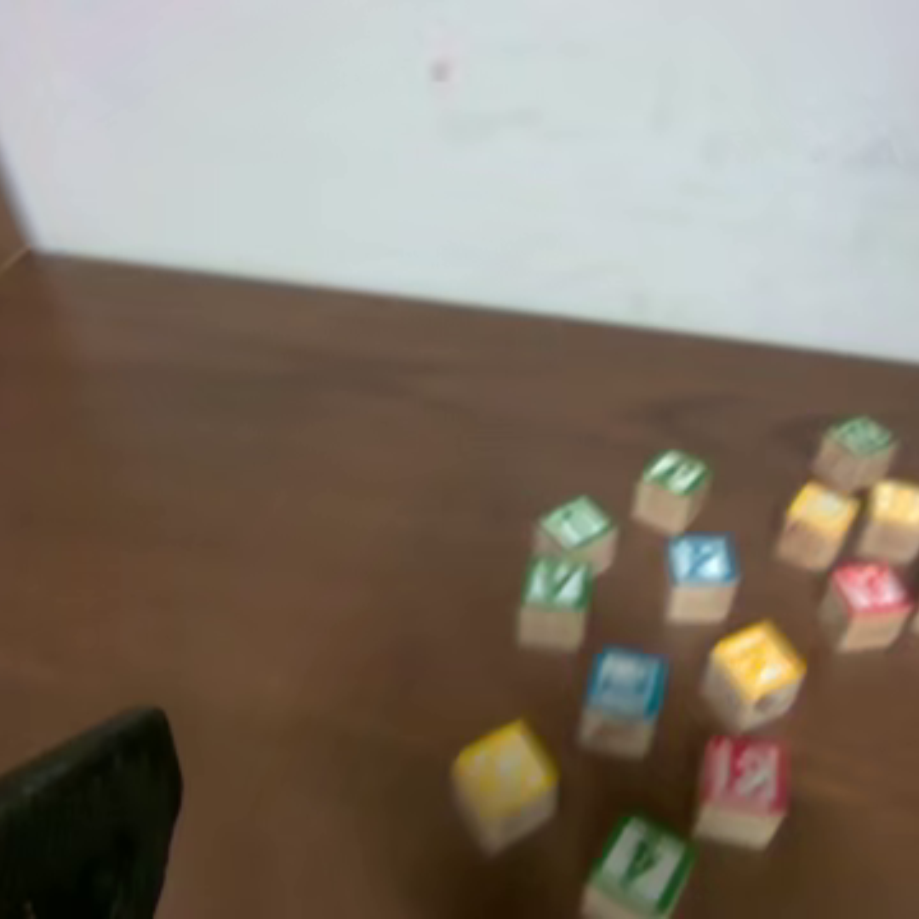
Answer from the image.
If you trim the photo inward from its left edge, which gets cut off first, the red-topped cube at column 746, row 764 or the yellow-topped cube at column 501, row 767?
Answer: The yellow-topped cube
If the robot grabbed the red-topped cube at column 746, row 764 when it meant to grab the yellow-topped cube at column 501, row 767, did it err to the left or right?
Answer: Right
